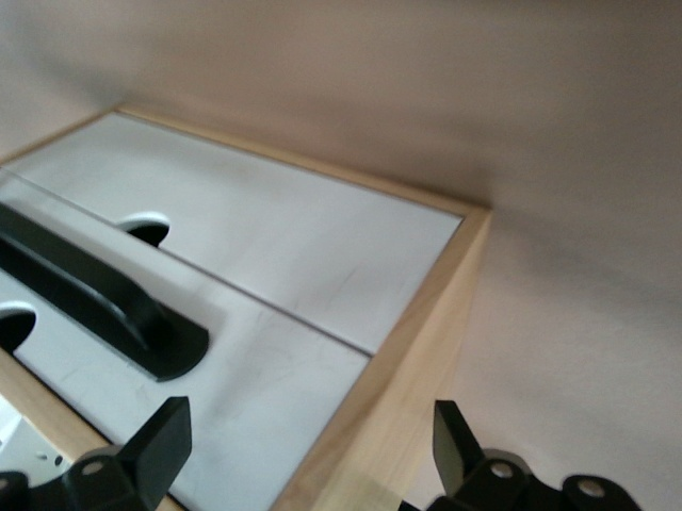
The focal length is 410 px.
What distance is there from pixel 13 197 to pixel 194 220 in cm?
14.6

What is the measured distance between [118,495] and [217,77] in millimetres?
257

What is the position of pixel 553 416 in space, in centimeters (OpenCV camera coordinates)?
(15.8, 12.1, 30.9)

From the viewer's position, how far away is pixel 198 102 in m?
0.306

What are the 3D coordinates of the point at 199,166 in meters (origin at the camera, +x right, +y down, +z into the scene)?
(-0.101, -0.064, 0.288)

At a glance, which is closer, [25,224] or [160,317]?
[160,317]

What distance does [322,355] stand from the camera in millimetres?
178

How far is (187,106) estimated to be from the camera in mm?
317

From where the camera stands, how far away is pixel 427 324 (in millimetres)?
186

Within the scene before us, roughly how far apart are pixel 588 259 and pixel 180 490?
0.212 m

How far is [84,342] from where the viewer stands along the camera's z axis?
0.195m

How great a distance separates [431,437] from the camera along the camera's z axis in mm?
321

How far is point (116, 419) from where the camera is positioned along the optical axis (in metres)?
0.169

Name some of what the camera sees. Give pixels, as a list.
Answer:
- handle [101, 309]

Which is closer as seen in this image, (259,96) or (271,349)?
(271,349)

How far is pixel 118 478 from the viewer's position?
0.334 ft

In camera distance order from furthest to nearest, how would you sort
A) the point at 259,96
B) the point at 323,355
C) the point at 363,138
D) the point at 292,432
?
the point at 259,96 > the point at 363,138 > the point at 323,355 > the point at 292,432
